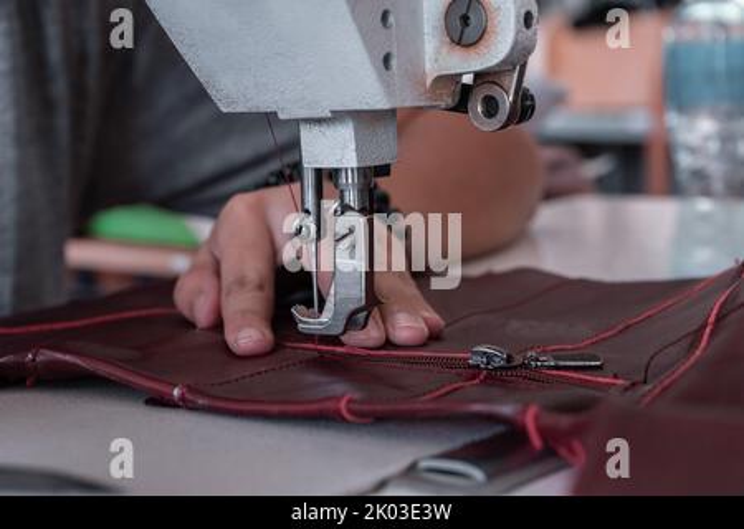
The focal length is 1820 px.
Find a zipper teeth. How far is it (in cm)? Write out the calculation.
Pixel: (470, 367)
Edge pixels: (328, 354), (599, 384)
Span in pixels = sqrt((599 - 328)^2 + (384 - 354)^2) = 273 px
Actual span: about 8.8 cm
Depth = focal length * actual span / span in pixels = 1820 * 8.8 / 273 = 58.7 cm
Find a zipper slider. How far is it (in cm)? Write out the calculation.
Pixel: (529, 359)
Edge pixels: (470, 357), (604, 362)
Span in pixels = sqrt((604 - 470)^2 + (362 - 357)^2) = 134 px
Actual span: about 4.3 cm
Depth = focal length * actual span / span in pixels = 1820 * 4.3 / 134 = 58.4 cm
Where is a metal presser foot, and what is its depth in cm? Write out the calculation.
Pixel: (344, 253)
Edge pixels: (338, 334), (343, 169)
Span in pixels = sqrt((343 - 338)^2 + (334 - 169)^2) = 165 px
Actual span: about 5.4 cm
Depth = focal length * actual span / span in pixels = 1820 * 5.4 / 165 = 59.6 cm
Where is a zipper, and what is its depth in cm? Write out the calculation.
Pixel: (488, 364)
Edge pixels: (286, 344), (624, 381)
Span in pixels = sqrt((624 - 286)^2 + (381 - 344)^2) = 340 px
Actual span: about 11.0 cm
Depth = focal length * actual span / span in pixels = 1820 * 11.0 / 340 = 58.9 cm
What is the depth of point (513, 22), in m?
0.572
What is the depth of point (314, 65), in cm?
58.6
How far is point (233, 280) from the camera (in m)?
0.673
